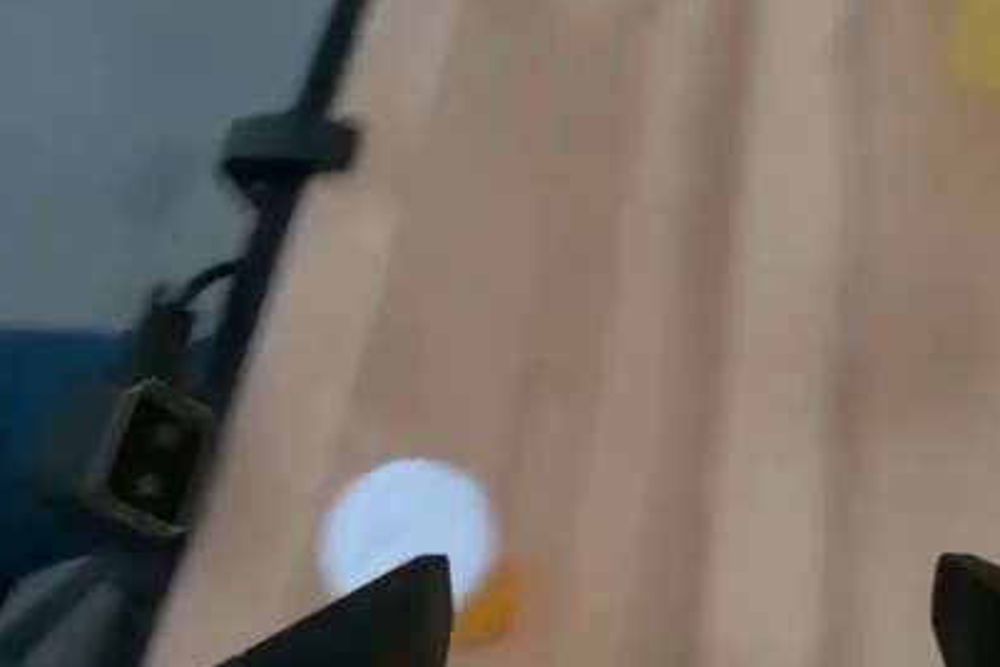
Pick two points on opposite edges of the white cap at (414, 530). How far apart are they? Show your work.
Real span ≈ 4.6 cm
Endpoints: (325, 522), (495, 539)
Span in the image = sqrt((495 - 325)^2 + (539 - 522)^2) = 171 px
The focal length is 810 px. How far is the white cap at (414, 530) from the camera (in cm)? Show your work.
Depth = focal length * real span / span in the image = 810 * 4.6 / 171 = 21.8 cm
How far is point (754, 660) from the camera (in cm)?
25.7
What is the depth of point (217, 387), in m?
0.308
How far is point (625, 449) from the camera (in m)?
0.288
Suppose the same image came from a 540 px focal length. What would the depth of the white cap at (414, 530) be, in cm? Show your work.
Depth = focal length * real span / span in the image = 540 * 4.6 / 171 = 14.5 cm
